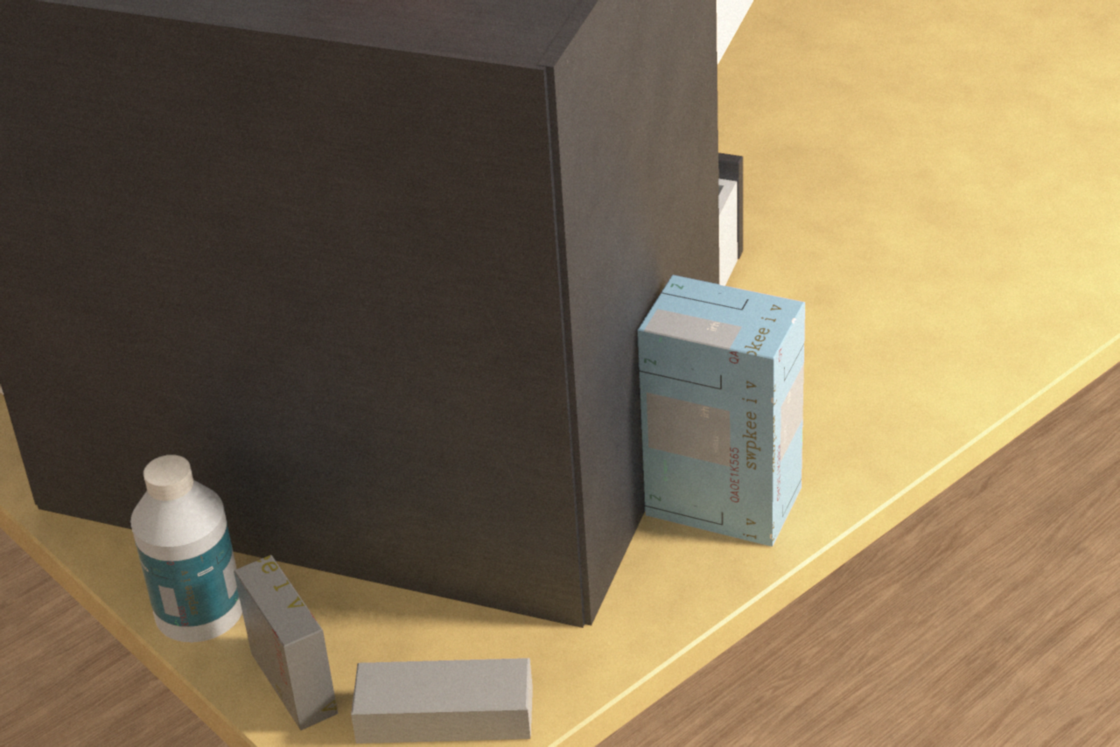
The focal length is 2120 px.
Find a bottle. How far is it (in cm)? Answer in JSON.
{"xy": [185, 554], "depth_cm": 138.7}
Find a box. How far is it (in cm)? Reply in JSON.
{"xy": [722, 408], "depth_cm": 141.6}
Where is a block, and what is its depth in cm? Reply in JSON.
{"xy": [443, 701], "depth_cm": 134.3}
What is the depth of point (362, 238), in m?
1.28
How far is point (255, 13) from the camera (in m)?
1.22
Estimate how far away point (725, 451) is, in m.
1.44
